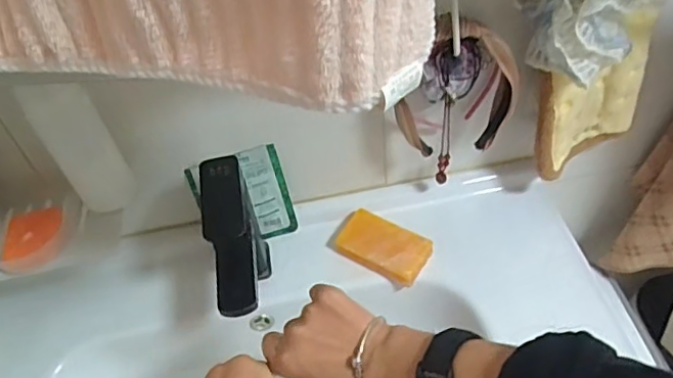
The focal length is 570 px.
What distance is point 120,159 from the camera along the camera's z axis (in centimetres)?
61.5

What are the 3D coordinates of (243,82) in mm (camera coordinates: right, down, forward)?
(-45, -52, 281)

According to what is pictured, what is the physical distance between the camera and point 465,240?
2.386ft

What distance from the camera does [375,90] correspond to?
0.881 ft

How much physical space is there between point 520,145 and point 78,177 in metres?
0.513

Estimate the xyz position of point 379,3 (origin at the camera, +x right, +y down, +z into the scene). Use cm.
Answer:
(1.8, -7.8, 24.1)

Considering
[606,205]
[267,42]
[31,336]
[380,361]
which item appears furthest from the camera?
[606,205]

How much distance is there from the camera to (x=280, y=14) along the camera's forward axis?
0.816 feet

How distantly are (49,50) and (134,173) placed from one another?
35.7 centimetres

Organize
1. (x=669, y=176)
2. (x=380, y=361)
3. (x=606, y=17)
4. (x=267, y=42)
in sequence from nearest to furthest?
(x=267, y=42) < (x=380, y=361) < (x=606, y=17) < (x=669, y=176)

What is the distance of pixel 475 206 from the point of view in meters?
0.751

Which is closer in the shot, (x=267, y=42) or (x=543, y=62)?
(x=267, y=42)

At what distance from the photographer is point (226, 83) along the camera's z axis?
0.938 feet

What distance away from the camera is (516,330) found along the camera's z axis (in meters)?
0.641

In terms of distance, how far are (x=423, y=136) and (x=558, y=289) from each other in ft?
0.782

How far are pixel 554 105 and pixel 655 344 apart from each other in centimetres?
54.8

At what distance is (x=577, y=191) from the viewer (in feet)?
3.064

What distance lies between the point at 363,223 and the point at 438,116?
0.164 m

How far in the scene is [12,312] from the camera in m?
0.648

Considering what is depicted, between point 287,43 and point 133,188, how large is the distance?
0.446 m

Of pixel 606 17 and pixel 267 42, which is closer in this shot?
pixel 267 42

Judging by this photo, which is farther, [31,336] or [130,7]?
[31,336]

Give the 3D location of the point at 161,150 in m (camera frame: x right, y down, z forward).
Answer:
(-0.201, -0.044, 0.657)
